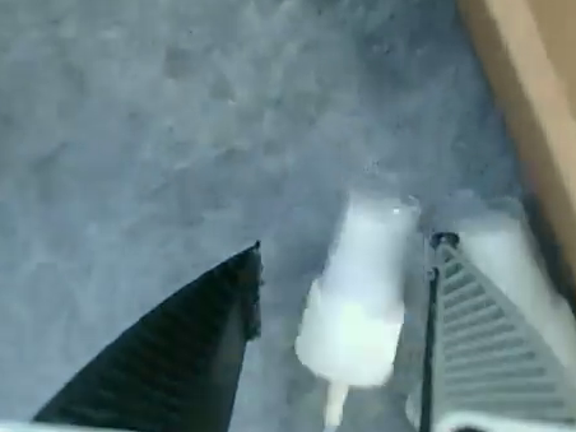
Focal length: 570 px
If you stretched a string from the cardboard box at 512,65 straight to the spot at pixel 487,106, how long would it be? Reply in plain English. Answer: Best guess: 40 millimeters.
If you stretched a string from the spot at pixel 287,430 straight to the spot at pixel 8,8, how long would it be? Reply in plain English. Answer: Best guess: 123 millimeters.
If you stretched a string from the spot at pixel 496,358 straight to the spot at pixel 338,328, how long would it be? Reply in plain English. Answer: Best guess: 38 millimeters.
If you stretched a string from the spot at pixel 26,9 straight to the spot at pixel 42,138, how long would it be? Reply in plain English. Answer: Best guess: 29 millimeters.
